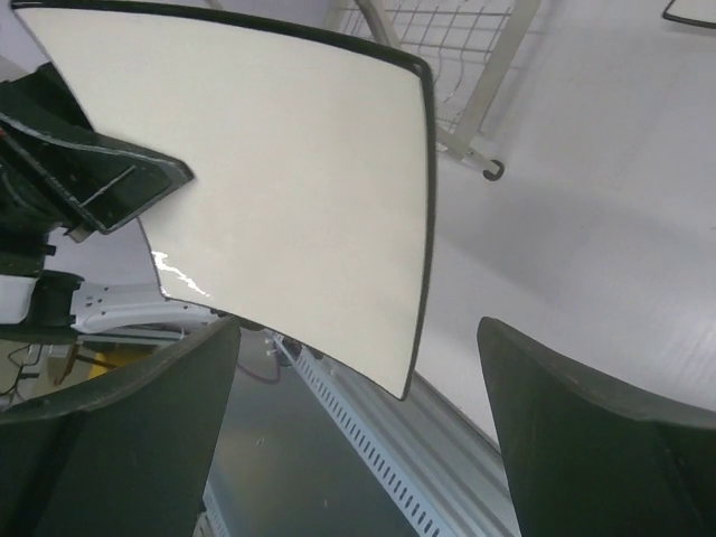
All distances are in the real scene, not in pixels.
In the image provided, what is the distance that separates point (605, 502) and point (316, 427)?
60.5cm

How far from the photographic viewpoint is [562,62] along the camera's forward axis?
0.46 metres

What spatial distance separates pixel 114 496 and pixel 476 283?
0.45 meters

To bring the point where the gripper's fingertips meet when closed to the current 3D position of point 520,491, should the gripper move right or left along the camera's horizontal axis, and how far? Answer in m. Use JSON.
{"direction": "right", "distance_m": 0.042}

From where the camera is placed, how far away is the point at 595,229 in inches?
15.76

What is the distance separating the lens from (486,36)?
1.769 feet

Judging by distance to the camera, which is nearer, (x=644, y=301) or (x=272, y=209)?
(x=272, y=209)

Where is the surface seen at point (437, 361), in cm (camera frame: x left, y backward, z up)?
(-9.1, -50.5, -10.1)

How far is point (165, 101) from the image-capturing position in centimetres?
22.1

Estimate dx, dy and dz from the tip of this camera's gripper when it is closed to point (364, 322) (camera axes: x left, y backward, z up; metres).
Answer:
(-0.004, -0.106, -0.011)

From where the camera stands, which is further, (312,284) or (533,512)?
(312,284)

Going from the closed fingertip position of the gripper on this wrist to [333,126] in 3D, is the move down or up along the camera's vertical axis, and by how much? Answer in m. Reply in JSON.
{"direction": "up", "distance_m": 0.080}

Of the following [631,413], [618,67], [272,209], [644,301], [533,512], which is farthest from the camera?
[618,67]

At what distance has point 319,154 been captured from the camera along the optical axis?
7.78 inches

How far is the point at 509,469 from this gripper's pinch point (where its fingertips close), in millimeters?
64

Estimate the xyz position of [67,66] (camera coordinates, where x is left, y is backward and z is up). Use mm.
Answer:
(155, -230, 111)

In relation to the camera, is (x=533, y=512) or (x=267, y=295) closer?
(x=533, y=512)

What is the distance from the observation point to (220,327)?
0.13m

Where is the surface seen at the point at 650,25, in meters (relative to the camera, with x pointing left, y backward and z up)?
(-0.268, -0.397, 0.229)

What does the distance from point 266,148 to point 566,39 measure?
15.91 inches

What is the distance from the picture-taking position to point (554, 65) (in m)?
0.46

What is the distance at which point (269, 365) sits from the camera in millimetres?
758

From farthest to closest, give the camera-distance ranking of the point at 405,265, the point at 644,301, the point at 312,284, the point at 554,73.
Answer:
1. the point at 554,73
2. the point at 644,301
3. the point at 312,284
4. the point at 405,265

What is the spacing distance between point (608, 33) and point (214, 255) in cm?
43.0

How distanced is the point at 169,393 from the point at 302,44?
0.13 m

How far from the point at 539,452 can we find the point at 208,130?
205mm

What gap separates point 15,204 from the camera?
0.32m
